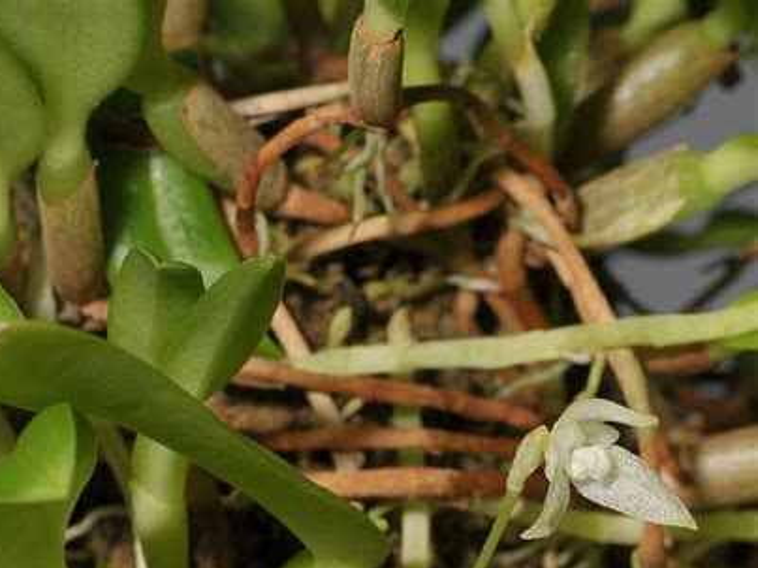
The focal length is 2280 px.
> I need the actual distance from the flower petal at (638, 491) to the broad green leaf at (164, 422), not the on-screen one.
3.3cm
> How wide is the white orchid flower at (602, 469), for grasping purposes?
1.1cm
> Looking at this photo, what's the depth of the white orchid flower at (602, 469)?
A) 15.1cm B) 48.9cm C) 27.2cm
A) 15.1cm
